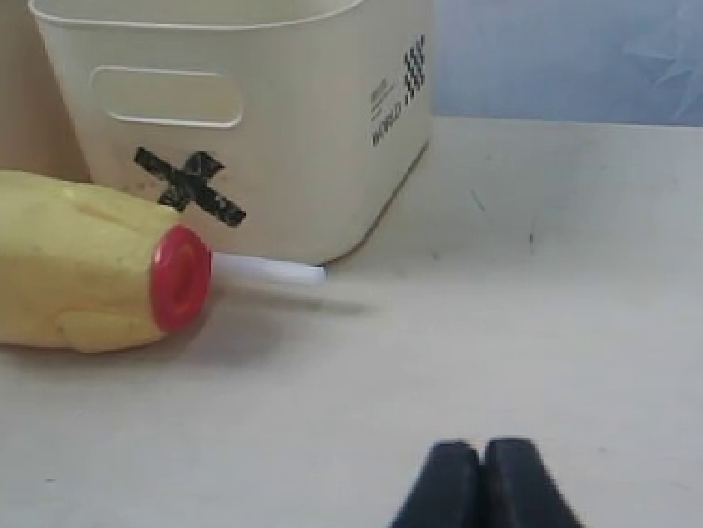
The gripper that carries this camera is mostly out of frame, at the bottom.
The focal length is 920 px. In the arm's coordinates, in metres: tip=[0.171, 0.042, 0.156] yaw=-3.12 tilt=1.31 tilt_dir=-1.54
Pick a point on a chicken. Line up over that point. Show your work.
Chicken: at (13, 258)
Going straight down, the gripper lands: below the picture
Offset right in the picture ≈ -0.208 m
Offset up in the picture ≈ 0.260 m
Picture right, in the arm's axes = (cos(yaw), sin(yaw)) = (cos(-3.12), sin(-3.12)) = (-1.000, -0.022)
Picture up, in the arm's axes = (-sin(yaw), cos(yaw)) = (0.022, -1.000)
Move = offset right · picture right + offset up · picture up = -0.208 · (-1.000, -0.022) + 0.260 · (0.022, -1.000) = (0.214, -0.255) m
New position = tip + move = (0.171, 0.042) + (0.214, -0.255) = (0.385, -0.213) m
Length of the move = √(0.214² + (-0.255)²) = 0.333 m
Lined up already (within 0.02 m)? 0.333 ≥ 0.02, so no
